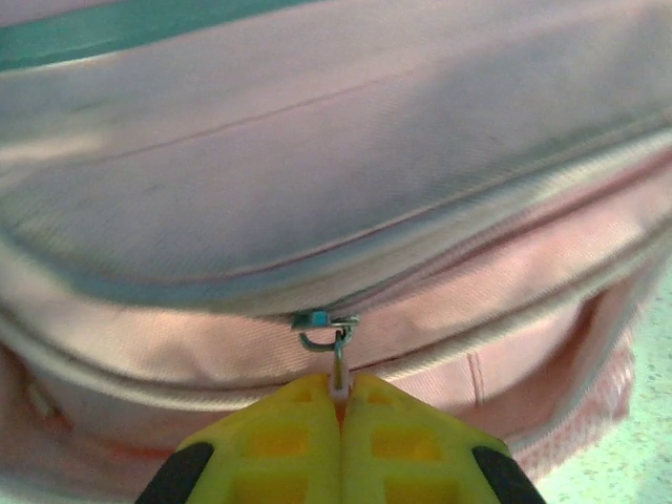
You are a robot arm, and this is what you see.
The point at (x=656, y=386) nearer to the lens than the point at (x=385, y=418)? Answer: no
quick check: the point at (x=231, y=454) or the point at (x=625, y=454) closer to cam? Reply in plain English. Answer: the point at (x=231, y=454)
How far is the point at (x=318, y=411) from me, looking through this camera? Reply in plain English. Answer: 7 cm.
Find the real distance, not the image one, between the point at (x=625, y=454) and the point at (x=231, y=454). Reply in plain English. Answer: They're about 27 cm apart.
Quick one: depth of the point at (x=258, y=440)? Reply in plain English. Answer: That's 7 cm.
Say how far the point at (x=656, y=386) is from the point at (x=385, y=418). Reply in plain English. Answer: roughly 26 cm
how far is the point at (x=258, y=440) from the point at (x=318, y=411) in real life
Reply in plain English. Answer: They're about 1 cm apart.
Report the depth value at the point at (x=377, y=396). Reply in plain English. Answer: Somewhere near 8 cm.
